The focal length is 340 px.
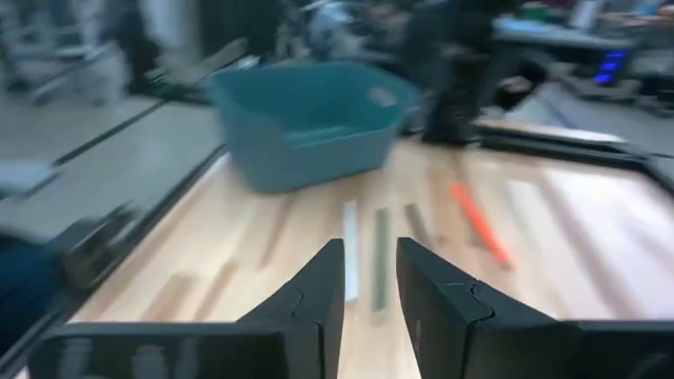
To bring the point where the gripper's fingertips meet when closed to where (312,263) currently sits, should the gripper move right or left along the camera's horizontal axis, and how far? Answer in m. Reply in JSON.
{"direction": "left", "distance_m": 0.017}

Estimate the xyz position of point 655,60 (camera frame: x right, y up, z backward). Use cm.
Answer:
(358.5, 148.1, -383.5)

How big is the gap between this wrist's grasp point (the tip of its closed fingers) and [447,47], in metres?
0.243

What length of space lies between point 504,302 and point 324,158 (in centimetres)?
40.0

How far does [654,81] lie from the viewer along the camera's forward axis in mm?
3916

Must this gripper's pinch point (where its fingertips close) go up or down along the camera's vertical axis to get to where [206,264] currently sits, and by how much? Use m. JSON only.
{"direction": "down", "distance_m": 0.057}

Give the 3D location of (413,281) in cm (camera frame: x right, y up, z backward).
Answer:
(1.9, -2.3, -8.8)

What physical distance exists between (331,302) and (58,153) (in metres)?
2.555

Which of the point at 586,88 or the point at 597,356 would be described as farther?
the point at 586,88

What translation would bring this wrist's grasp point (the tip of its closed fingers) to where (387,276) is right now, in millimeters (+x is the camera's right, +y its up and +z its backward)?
(41, -71, -252)

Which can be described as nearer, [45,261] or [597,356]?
[597,356]

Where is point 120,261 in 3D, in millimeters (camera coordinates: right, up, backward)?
(-218, -70, -339)

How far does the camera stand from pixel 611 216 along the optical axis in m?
0.501

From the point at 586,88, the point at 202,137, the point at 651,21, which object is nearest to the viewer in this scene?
the point at 202,137

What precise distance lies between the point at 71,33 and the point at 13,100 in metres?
0.659

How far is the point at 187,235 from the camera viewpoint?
0.381 metres

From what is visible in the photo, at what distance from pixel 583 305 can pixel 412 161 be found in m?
0.312

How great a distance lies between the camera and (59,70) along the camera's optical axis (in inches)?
103.08

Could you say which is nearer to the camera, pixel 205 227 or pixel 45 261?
pixel 45 261

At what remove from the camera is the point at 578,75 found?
4337 mm

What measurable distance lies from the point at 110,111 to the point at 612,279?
3.038m

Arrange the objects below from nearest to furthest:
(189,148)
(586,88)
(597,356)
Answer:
(597,356) → (189,148) → (586,88)

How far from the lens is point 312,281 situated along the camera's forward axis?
0.243 feet

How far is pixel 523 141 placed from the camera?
0.660 m

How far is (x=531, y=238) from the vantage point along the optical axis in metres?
0.439

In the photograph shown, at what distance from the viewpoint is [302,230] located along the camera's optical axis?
0.409 metres

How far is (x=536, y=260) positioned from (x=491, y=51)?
250 mm
